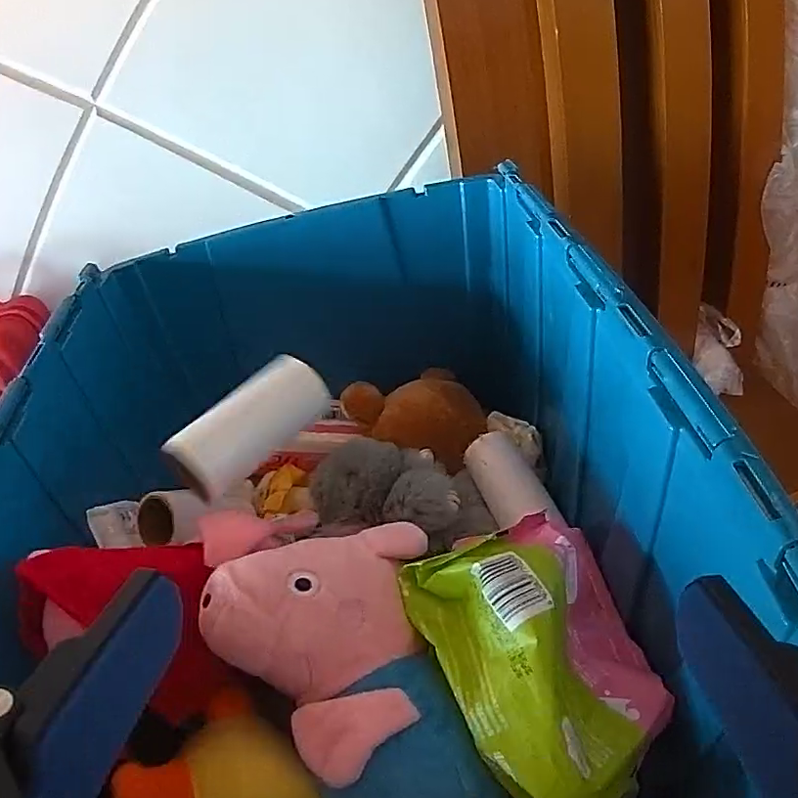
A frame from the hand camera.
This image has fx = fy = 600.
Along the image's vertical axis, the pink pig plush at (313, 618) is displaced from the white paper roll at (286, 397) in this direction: down.
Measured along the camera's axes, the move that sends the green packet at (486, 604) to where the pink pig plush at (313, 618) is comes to 8cm left, 1cm down and 1cm back.
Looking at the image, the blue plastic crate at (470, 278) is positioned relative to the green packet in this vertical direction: up.
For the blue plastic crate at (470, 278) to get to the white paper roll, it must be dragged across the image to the left.
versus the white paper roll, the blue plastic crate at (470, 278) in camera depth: farther
